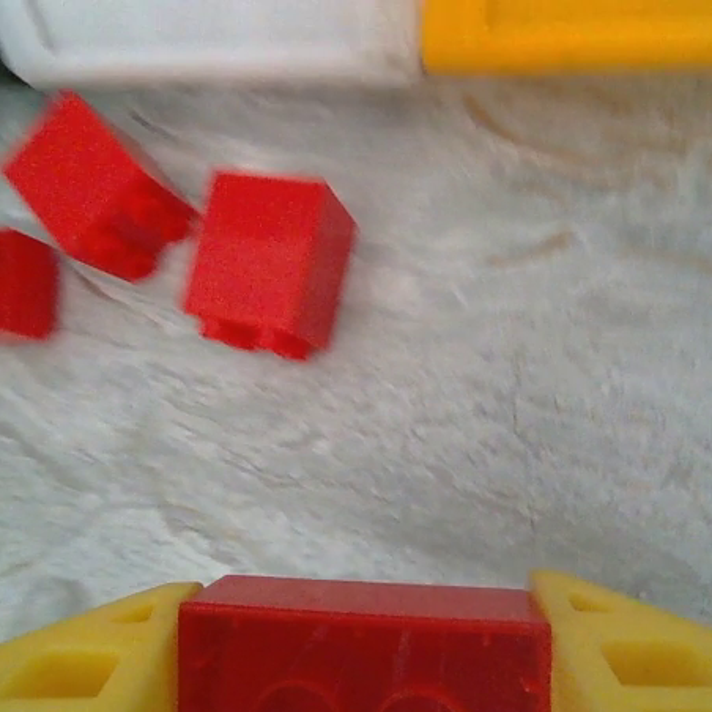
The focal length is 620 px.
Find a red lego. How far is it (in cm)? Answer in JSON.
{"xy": [295, 668], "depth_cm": 7.3}
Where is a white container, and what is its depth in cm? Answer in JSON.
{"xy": [57, 43], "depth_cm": 16.7}
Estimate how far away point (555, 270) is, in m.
0.163
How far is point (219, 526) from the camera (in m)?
0.179
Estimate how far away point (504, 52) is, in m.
0.135
